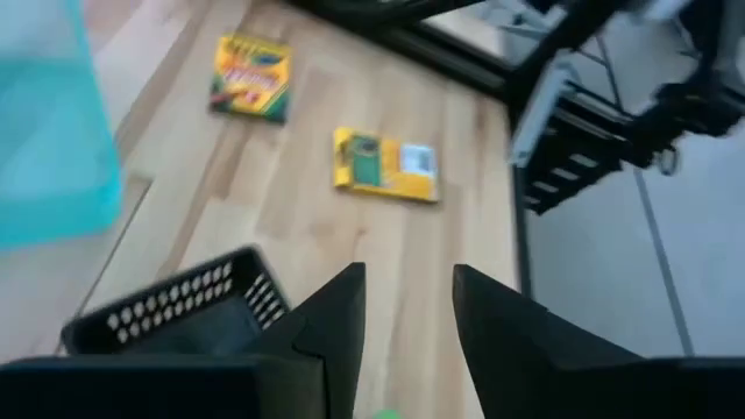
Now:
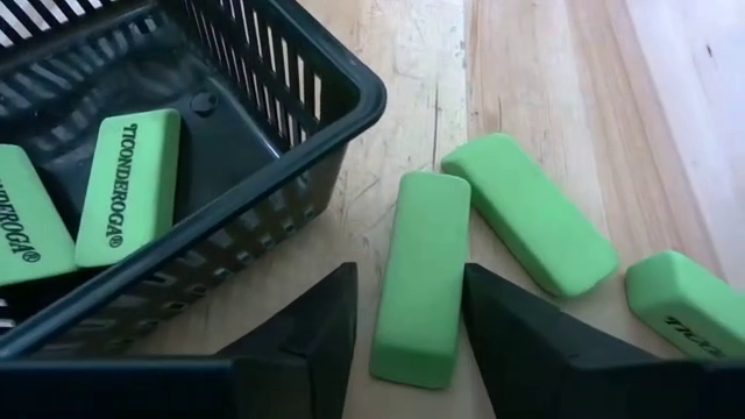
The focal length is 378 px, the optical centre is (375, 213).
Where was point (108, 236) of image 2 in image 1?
out of view
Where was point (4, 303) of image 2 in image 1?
out of view
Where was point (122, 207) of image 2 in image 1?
out of view
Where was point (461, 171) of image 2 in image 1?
out of view
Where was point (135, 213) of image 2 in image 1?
out of view
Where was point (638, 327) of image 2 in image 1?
out of view
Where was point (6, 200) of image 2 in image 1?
out of view
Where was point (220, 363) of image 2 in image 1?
on the gripper
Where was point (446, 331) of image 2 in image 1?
out of view
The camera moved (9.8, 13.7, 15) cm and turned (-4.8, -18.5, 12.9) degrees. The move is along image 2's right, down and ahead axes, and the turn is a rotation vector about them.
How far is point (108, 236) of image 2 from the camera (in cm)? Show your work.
Match in image 1: out of view, so can't triangulate
Depth by eye ≈ 10.4 cm
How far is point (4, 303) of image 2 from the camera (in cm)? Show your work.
Match in image 1: out of view, so can't triangulate
Depth by eye ≈ 9.9 cm
